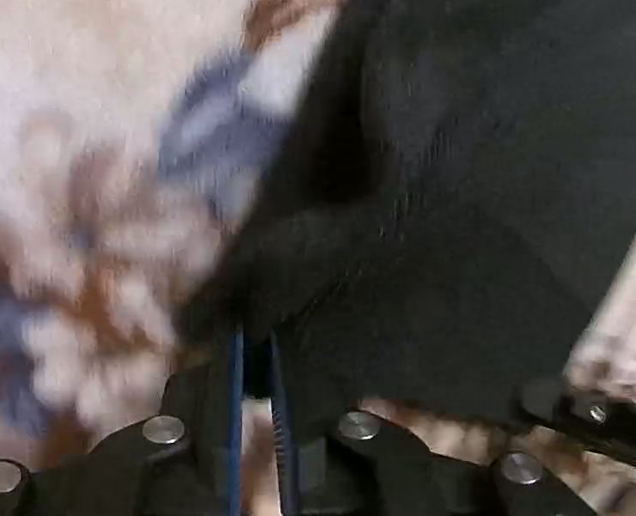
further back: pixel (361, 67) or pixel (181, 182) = pixel (361, 67)
